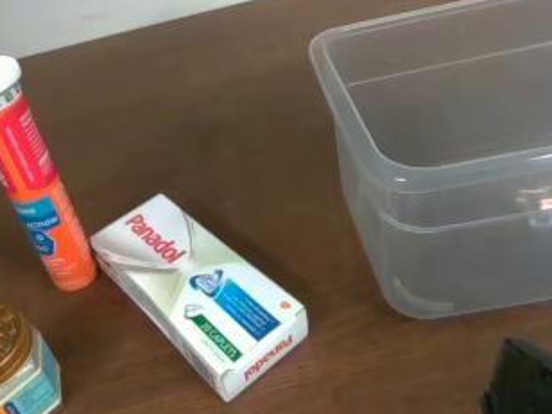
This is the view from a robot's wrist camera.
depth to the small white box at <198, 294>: 281 millimeters
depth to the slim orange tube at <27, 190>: 276 millimeters
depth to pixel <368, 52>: 309 millimeters
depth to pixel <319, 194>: 363 millimeters
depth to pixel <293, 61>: 489 millimeters
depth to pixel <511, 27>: 317 millimeters
